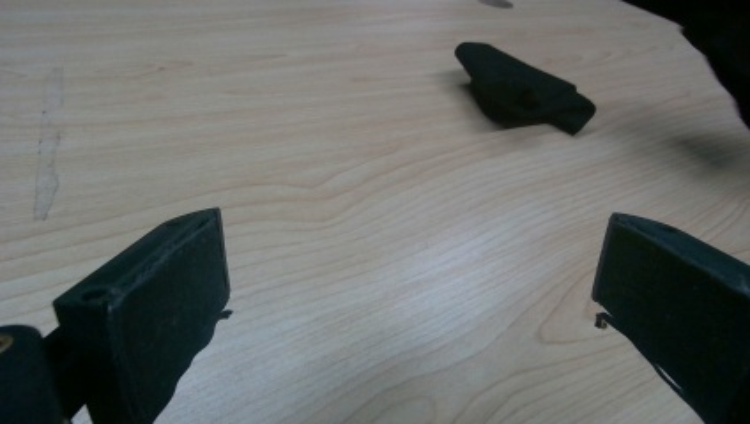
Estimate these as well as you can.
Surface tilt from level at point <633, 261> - 88 deg
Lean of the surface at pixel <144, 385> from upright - 11 deg
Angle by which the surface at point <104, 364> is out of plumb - 30 deg
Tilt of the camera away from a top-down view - 46 deg
